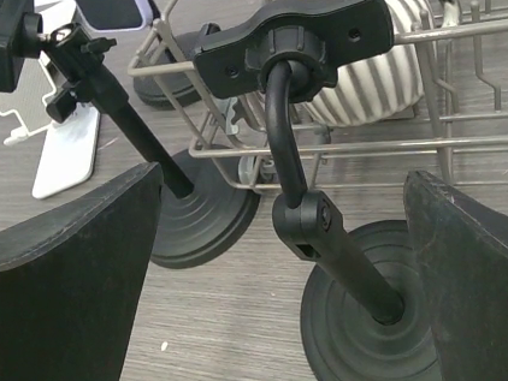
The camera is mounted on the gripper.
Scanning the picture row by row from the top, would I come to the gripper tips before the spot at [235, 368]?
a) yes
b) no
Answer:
a
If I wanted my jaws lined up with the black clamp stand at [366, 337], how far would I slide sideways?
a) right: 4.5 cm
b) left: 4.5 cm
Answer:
a
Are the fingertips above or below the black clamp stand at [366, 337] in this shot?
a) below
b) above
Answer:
b
